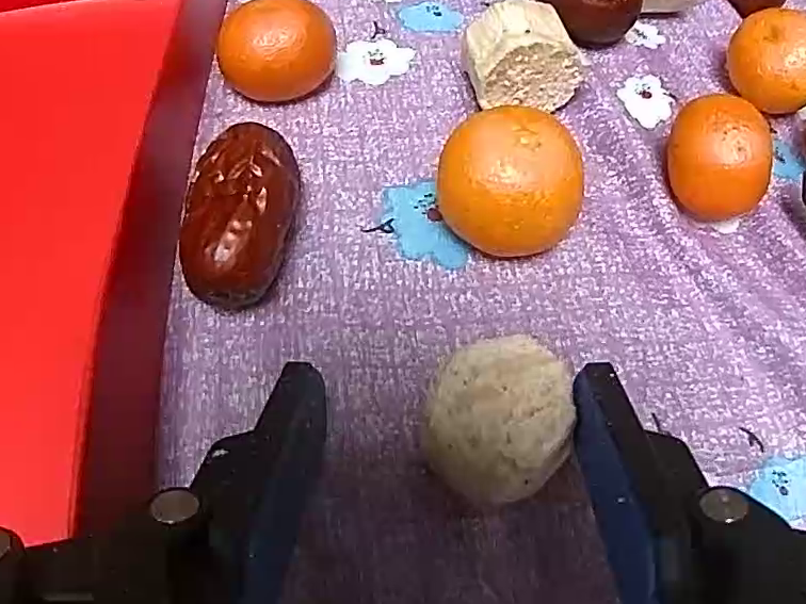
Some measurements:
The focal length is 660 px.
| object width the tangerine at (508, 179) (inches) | 1.3 |
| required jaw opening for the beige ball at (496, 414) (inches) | 1.1 |
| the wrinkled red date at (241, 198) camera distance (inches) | 5.2 |
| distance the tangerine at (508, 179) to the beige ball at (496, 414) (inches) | 2.1 |
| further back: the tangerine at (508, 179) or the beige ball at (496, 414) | tangerine |
